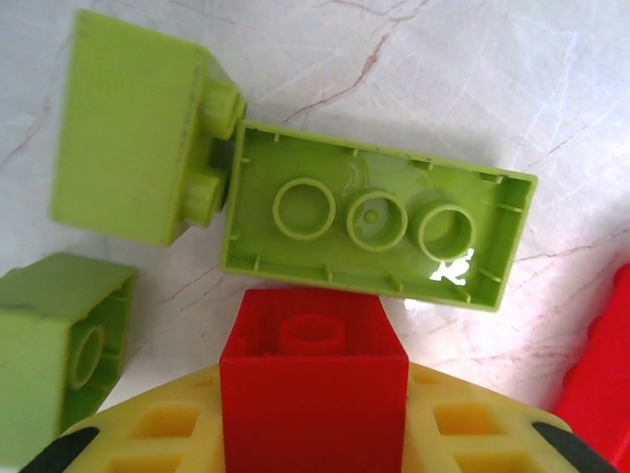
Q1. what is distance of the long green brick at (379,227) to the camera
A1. 3.4 inches.

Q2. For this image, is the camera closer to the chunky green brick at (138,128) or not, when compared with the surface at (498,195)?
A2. Yes.

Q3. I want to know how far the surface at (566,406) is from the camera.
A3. 4.1 inches.

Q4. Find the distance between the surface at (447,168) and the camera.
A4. 3.4 inches.

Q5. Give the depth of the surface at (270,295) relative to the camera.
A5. 3.6 inches.

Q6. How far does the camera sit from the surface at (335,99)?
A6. 3.5 inches.

